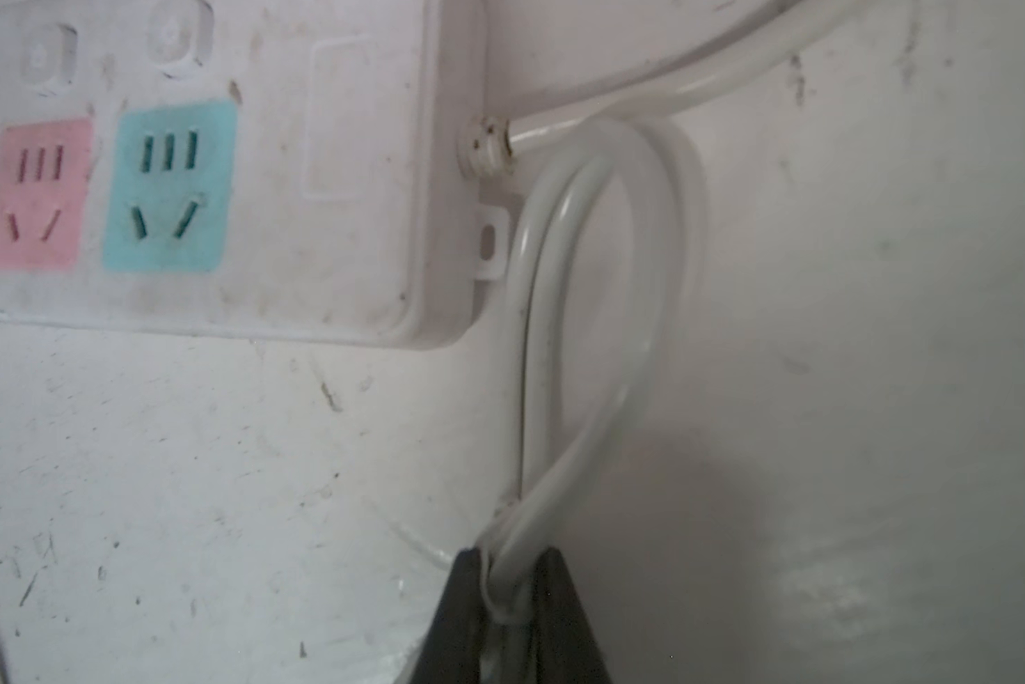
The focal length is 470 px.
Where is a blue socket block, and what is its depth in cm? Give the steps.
Position in the image: (174, 144)
Endpoints: (161, 271), (180, 106)
Size in the image = √((180 - 161)² + (271 - 106)²) = 166 px
Physical size ≈ 3.3 cm
Depth = focal length · physical size / size in the image = 470 · 3.3 / 166 = 9.3 cm
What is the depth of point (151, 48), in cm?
10.1
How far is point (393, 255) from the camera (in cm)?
8.4
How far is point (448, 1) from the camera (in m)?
0.091
